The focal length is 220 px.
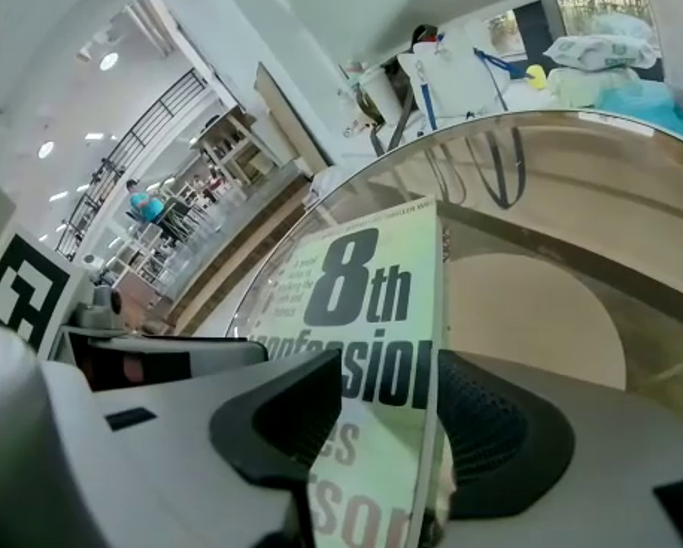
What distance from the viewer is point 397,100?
1.863 ft

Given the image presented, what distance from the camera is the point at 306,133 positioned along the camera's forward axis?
4.309 feet

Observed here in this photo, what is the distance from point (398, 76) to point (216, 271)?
206.1 cm

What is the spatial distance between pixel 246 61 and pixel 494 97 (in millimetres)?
1705

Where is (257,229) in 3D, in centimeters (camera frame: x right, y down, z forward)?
(-76.5, -38.7, 197.5)

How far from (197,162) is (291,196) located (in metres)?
5.542

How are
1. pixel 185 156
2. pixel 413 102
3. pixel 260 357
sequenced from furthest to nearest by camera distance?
pixel 185 156 → pixel 413 102 → pixel 260 357

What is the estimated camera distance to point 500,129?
232 mm

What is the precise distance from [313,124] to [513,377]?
140.8cm

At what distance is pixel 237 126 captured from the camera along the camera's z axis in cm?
186.2

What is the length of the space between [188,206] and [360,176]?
514.1 cm

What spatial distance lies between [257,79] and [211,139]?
3.382ft

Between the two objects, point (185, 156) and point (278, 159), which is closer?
point (278, 159)

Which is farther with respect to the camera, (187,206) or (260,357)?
(187,206)

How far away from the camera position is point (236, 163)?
9.433 feet

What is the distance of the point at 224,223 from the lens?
248.2 cm

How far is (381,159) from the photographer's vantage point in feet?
1.161

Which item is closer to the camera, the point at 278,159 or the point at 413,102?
the point at 413,102

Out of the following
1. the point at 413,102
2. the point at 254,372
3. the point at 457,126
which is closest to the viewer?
the point at 254,372

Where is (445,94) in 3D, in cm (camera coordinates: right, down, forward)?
(21.8, -39.2, 36.2)

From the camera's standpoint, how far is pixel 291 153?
6.755 ft

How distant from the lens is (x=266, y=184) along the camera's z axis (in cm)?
236.3

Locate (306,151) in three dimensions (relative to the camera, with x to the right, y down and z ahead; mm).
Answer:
(-309, -972, 1651)
